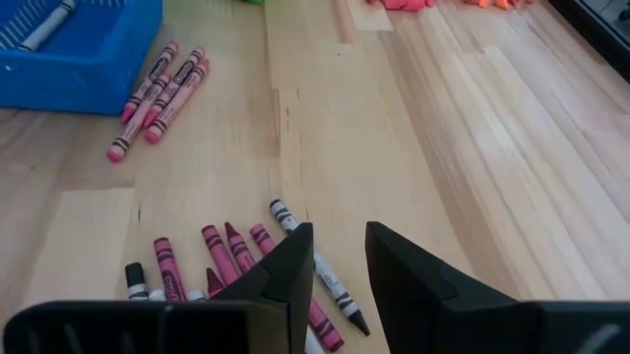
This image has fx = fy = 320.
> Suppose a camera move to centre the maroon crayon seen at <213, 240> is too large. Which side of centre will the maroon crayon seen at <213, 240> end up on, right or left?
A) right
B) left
A
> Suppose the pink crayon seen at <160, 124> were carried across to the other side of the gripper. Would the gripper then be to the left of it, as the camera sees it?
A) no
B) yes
B
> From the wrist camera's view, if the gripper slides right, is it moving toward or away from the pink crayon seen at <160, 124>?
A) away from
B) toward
A
